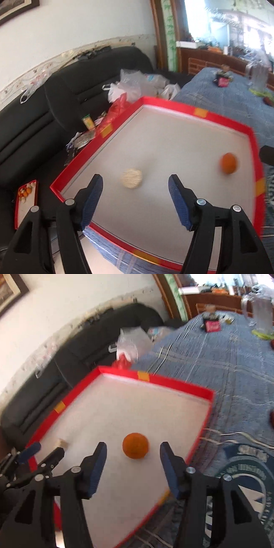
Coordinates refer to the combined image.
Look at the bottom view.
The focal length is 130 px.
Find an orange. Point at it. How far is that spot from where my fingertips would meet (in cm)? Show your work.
Where the fingertips would meet: pixel (133, 449), depth ~ 12.9 cm
Orange: pixel (135, 446), depth ~ 14.1 cm
Forward = object depth - fingertip depth = 14.1 - 12.9 = 1.2 cm
Right of the fingertips ~ 0.3 cm
Down from the fingertips ~ 0.0 cm
Distance = sqrt(forward**2 + right**2 + down**2) = sqrt(1.2**2 + 0.3**2 + 0.0**2) = 1.2 cm
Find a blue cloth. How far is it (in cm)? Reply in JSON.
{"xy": [229, 358], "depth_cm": 19.7}
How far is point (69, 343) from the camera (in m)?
0.799
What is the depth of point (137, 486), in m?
0.133
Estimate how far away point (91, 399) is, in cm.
26.3
